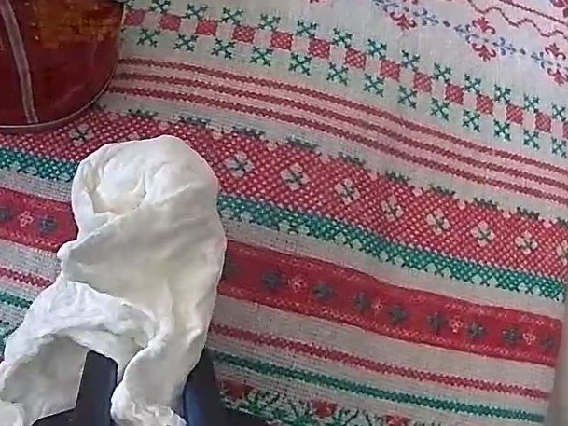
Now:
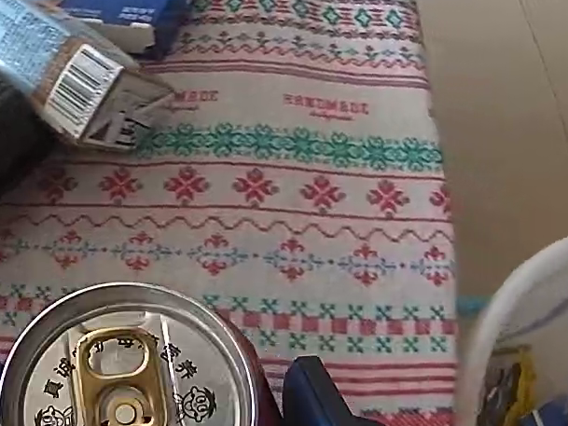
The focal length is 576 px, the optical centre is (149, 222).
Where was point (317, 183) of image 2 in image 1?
out of view
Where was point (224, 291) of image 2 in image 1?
[324, 21]
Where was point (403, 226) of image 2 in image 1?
[522, 13]
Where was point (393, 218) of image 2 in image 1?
[512, 3]
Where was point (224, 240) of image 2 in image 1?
out of view
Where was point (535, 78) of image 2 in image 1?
out of view
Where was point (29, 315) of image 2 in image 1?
hidden
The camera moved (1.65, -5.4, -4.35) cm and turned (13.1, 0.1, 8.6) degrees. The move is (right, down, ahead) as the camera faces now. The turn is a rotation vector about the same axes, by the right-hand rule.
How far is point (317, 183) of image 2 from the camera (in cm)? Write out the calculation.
In image 1: out of view, so can't triangulate
Depth ~ 22.9 cm
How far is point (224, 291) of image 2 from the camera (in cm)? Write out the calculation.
In image 1: (324, 21)
Lens distortion: too large to triangulate
Depth ~ 20.9 cm
